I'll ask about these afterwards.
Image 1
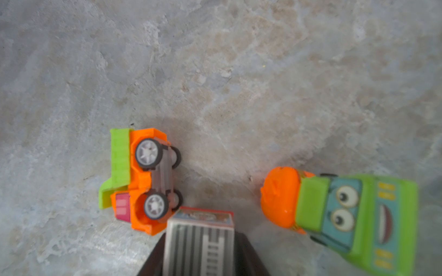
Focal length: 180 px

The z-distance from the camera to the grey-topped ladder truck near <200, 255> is 0.067 m.
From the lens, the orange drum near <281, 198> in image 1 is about 0.079 m away.
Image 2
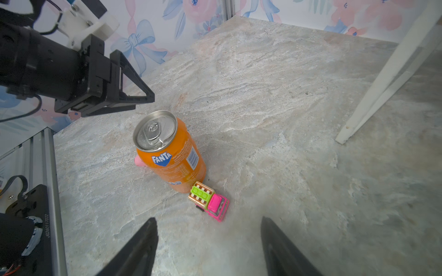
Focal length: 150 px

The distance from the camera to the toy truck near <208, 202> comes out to 0.200 m.
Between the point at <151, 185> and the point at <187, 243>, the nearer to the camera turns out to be the point at <187, 243>.
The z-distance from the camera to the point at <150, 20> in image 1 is 0.128 m.
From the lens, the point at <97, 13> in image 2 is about 0.202 m away.
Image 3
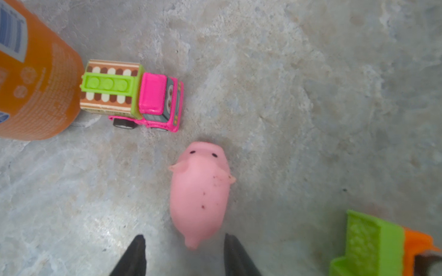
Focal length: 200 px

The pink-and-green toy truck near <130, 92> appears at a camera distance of 0.093 m.
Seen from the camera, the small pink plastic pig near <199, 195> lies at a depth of 0.096 m.
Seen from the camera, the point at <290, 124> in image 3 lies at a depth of 0.131 m.
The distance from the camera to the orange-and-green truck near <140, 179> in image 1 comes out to 0.081 m.
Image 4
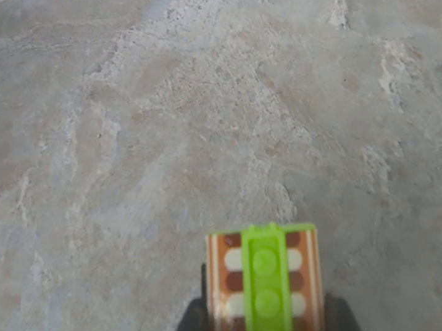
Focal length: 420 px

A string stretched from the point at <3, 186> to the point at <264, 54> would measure 0.124 m.
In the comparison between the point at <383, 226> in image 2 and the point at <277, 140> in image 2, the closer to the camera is the point at <383, 226> in image 2.
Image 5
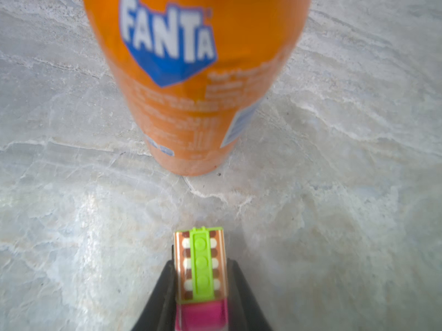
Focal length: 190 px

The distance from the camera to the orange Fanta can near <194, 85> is 0.044 m.
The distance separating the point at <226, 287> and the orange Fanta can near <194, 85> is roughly 0.090 m.
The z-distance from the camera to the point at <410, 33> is 0.227 m.
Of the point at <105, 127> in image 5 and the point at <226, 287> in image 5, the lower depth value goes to the point at <226, 287> in image 5.
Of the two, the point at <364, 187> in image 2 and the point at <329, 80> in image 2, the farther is the point at <329, 80> in image 2.
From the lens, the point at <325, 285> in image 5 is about 0.135 m away.
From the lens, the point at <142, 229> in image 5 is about 0.120 m away.
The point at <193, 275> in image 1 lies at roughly 0.066 m from the camera.
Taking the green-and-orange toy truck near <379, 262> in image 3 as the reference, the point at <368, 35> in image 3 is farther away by 0.039 m.
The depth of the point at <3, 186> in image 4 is 0.191 m.
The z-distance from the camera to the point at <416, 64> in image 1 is 0.119 m.
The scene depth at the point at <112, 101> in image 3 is 0.093 m.
